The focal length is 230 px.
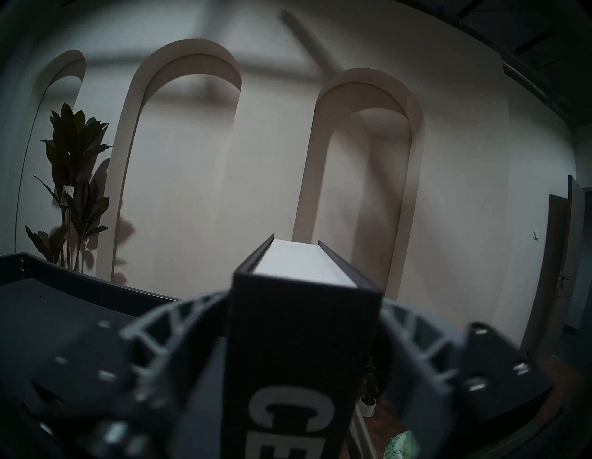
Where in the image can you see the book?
[301, 336]

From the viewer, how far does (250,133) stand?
4.543 ft

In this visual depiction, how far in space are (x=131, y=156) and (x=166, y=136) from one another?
0.312 m

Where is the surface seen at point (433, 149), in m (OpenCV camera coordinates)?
(0.974, -0.563, 1.459)

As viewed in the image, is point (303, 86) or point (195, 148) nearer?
point (303, 86)

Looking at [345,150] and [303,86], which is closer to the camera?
[303,86]

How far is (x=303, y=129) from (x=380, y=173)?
2.181 ft

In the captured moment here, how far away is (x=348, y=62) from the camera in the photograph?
55.21 inches

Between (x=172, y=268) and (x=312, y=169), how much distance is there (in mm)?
1238

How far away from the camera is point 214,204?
157.4 centimetres

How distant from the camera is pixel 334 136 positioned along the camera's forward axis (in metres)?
1.611

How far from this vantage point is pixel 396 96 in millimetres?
1571

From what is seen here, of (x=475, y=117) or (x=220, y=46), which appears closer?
(x=220, y=46)

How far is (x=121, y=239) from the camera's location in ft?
5.080

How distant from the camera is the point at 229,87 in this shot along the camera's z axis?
154.2 centimetres

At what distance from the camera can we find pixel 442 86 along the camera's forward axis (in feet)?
4.761

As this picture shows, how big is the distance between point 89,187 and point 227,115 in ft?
3.443

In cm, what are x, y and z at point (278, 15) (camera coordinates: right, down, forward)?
(-10.1, -152.0, 135.3)
